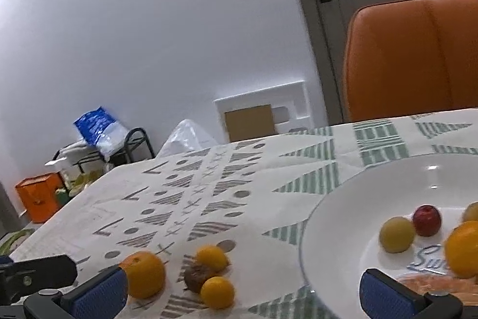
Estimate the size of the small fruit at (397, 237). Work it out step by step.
Actual size ~ 2.7 cm
Edges: (397, 216), (397, 253)
Apparent size = 253 - 216 = 37 px
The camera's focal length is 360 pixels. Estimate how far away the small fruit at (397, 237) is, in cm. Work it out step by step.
Distance from the camera = focal length * actual size / apparent size = 360 * 2.7 / 37 = 26.3 cm
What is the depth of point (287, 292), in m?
0.257
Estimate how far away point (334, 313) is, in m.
0.180
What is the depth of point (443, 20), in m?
0.637
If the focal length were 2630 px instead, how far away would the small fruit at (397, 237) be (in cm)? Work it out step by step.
Distance from the camera = focal length * actual size / apparent size = 2630 * 2.7 / 37 = 191.9 cm
